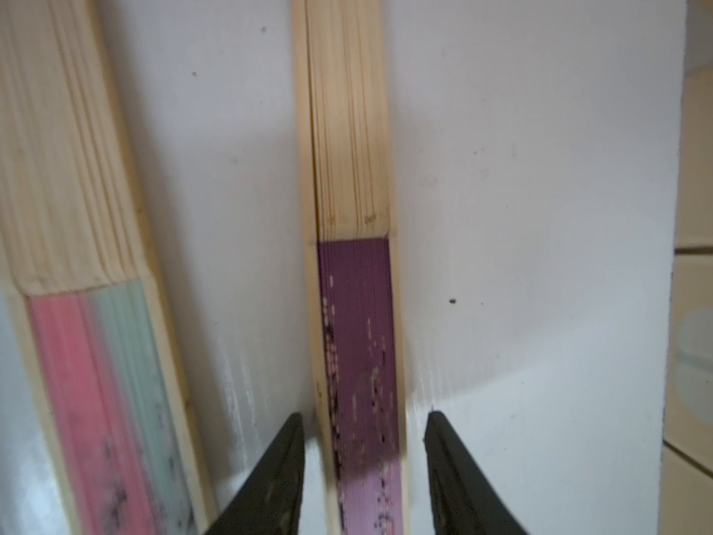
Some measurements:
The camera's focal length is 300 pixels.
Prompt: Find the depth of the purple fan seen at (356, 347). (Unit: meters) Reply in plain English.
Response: From where the picture was taken, the purple fan seen at (356, 347) is about 0.089 meters away.

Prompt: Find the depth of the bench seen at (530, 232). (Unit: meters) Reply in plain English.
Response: From where the picture was taken, the bench seen at (530, 232) is about 0.123 meters away.

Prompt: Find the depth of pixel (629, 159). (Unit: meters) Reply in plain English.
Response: From where the picture was taken, pixel (629, 159) is about 0.135 meters away.

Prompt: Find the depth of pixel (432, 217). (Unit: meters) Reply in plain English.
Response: From where the picture was taken, pixel (432, 217) is about 0.108 meters away.

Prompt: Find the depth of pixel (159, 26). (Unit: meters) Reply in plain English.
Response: From where the picture was taken, pixel (159, 26) is about 0.076 meters away.

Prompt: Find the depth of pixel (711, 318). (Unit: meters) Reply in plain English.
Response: From where the picture was taken, pixel (711, 318) is about 0.144 meters away.

